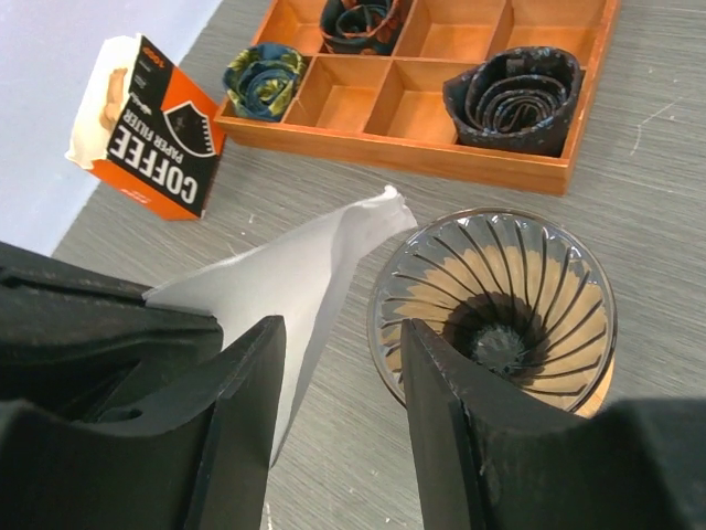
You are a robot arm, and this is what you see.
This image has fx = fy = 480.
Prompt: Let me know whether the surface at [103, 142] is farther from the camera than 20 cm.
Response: yes

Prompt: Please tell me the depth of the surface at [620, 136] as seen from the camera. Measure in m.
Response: I'd estimate 0.392 m.

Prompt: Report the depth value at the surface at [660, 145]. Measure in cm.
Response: Looks like 37.8 cm.

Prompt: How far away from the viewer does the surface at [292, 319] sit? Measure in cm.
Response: That's 14.9 cm.

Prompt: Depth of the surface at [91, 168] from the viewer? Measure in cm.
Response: About 41.7 cm.

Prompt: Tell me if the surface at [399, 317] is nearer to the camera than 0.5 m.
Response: yes

